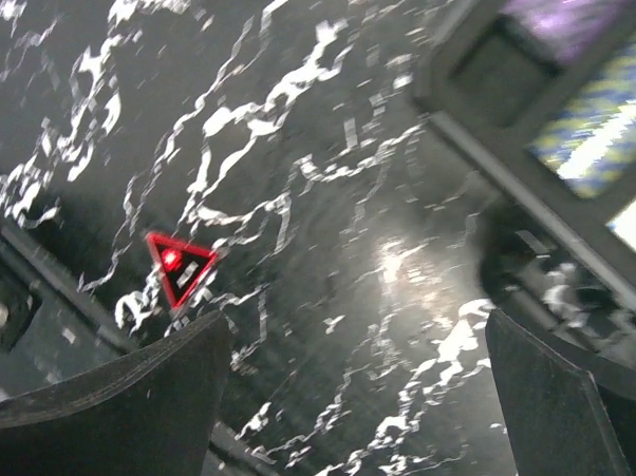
Query: Given the gripper's current pointing direction, how far ahead of the fingertips is the red-edged triangle at <185, 261>?
Result: 5.5 inches
Query: Is the red-edged triangle at <185, 261> left or right of the robot hand?
Result: left
